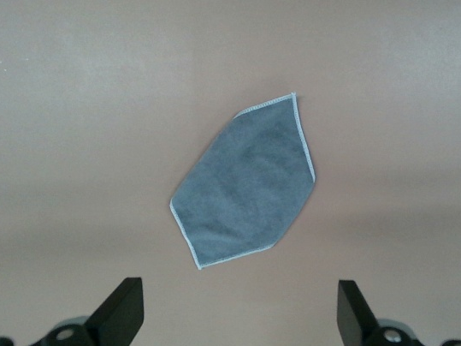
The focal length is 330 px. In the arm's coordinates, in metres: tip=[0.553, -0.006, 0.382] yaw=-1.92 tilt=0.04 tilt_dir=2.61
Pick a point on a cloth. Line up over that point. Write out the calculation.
Cloth: at (238, 202)
Going straight down, the gripper lands at: (258, 167)
Error right in the picture: about -0.034 m
Error up in the picture: about -0.058 m
Picture right, in the arm's axes = (cos(yaw), sin(yaw)) = (cos(-1.92), sin(-1.92)) = (-0.342, -0.940)
Picture up, in the arm's axes = (-sin(yaw), cos(yaw)) = (0.940, -0.342)
Move = error right * picture right + error up * picture up = -0.034 * (-0.342, -0.940) + (-0.058) * (0.940, -0.342) = (-0.043, 0.052) m
Goal = tip + move = (0.553, -0.006) + (-0.043, 0.052) = (0.510, 0.046) m
Distance to move = sqrt((-0.043)^2 + 0.052^2) = 0.067 m
Already lined up (within 0.02 m)? 0.067 >= 0.02, so no
